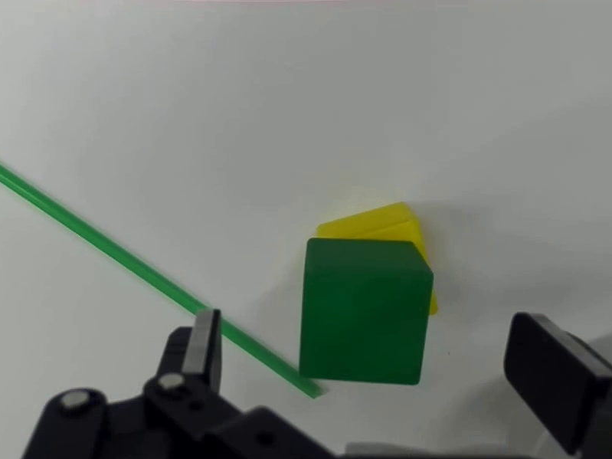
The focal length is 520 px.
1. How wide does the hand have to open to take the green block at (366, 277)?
Roughly 0.048 meters.
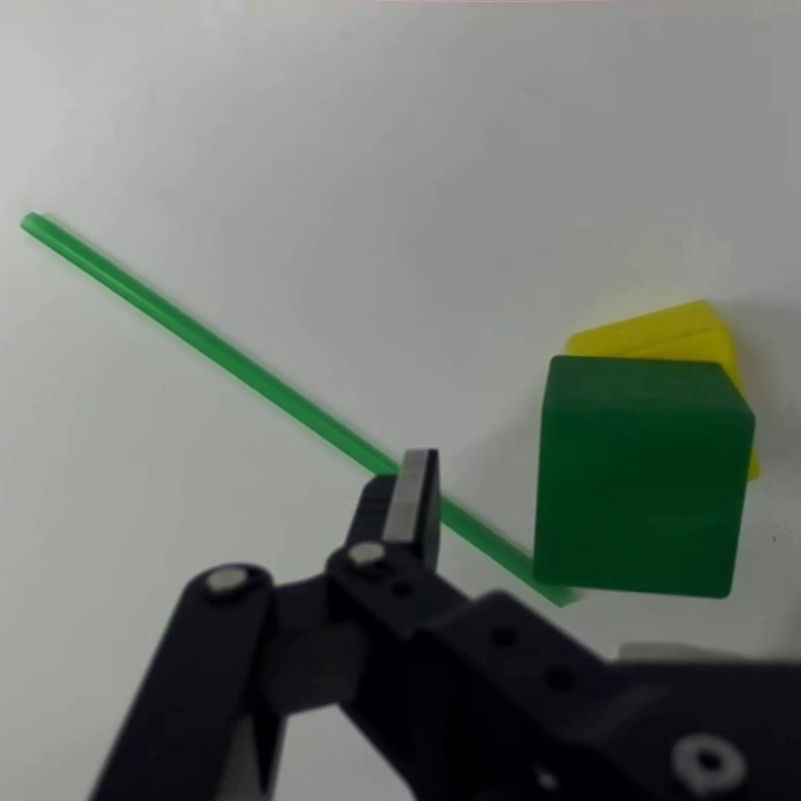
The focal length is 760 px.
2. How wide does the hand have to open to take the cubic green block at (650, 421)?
Roughly 0.049 meters.
